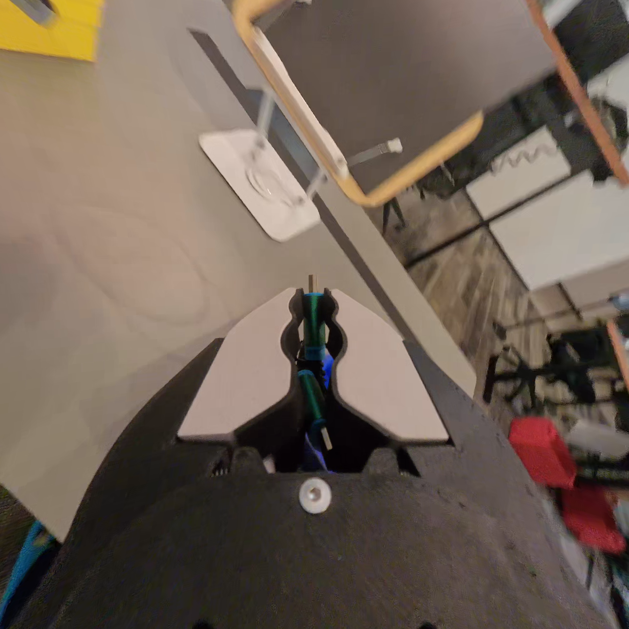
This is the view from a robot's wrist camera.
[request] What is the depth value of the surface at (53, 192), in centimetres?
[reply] Around 30.6 cm.
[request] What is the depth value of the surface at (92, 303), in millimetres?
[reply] It's about 292 mm away.
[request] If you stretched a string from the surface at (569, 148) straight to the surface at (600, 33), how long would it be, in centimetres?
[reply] I get 40.9 cm.
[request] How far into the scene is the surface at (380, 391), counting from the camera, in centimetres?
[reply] Roughly 7.5 cm.
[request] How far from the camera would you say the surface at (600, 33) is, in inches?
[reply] It's about 42.4 in away.
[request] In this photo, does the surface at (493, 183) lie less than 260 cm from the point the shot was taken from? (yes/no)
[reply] no
